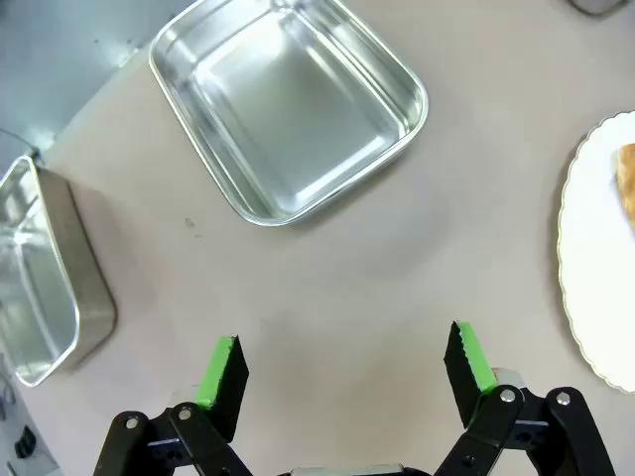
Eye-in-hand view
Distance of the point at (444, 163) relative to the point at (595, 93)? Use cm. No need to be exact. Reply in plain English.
Straight-line distance, the point at (595, 93) to the point at (444, 163): 16 centimeters.
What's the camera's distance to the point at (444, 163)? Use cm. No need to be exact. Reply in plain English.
The point at (444, 163) lies at roughly 23 centimeters from the camera.
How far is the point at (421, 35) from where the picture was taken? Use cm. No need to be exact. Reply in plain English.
The depth of the point at (421, 35) is 24 centimeters.
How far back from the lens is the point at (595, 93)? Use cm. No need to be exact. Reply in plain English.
By my estimate, the point at (595, 93) is 21 centimeters from the camera.
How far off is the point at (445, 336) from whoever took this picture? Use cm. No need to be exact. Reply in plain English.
The point at (445, 336) sits 22 centimeters from the camera.
